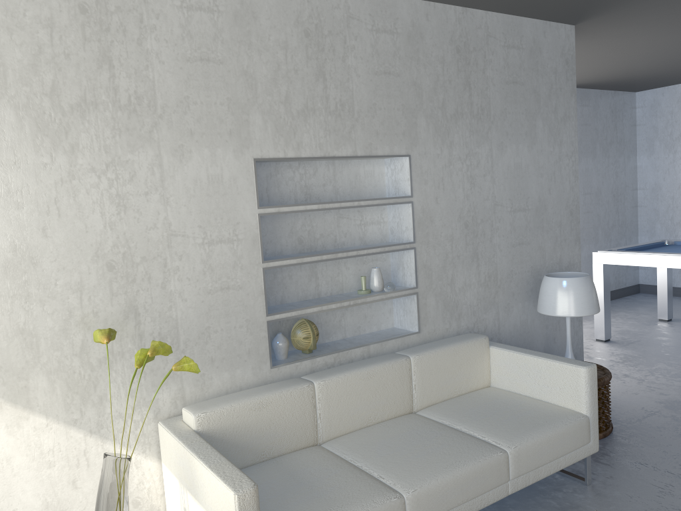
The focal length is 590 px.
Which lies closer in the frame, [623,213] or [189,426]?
[189,426]

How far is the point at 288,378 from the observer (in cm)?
285

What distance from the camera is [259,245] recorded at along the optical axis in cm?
273

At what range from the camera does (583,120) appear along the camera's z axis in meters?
6.70

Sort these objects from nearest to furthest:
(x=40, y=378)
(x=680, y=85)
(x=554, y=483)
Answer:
(x=40, y=378), (x=554, y=483), (x=680, y=85)

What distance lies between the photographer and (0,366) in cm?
217

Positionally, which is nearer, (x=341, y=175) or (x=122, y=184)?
(x=122, y=184)

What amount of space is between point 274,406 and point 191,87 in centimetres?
141

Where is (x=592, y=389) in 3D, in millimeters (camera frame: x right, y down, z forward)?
(1202, 640, 2815)

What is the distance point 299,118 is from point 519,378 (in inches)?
69.5

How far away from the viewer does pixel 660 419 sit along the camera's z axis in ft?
11.7

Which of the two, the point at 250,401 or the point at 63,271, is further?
the point at 250,401

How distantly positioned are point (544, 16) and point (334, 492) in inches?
121

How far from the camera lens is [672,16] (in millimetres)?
3887

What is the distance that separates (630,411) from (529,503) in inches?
54.6

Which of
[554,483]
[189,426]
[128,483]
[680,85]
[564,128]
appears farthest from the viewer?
[680,85]

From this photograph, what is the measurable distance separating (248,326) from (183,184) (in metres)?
0.70

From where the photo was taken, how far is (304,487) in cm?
225

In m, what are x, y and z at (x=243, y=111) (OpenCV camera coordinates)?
(-0.44, -0.65, 2.65)

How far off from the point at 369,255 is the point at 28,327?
1599 millimetres

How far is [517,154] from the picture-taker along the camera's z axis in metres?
3.68

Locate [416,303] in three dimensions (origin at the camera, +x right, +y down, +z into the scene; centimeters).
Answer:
(42, 27, 328)

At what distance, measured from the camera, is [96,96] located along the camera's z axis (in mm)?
2308
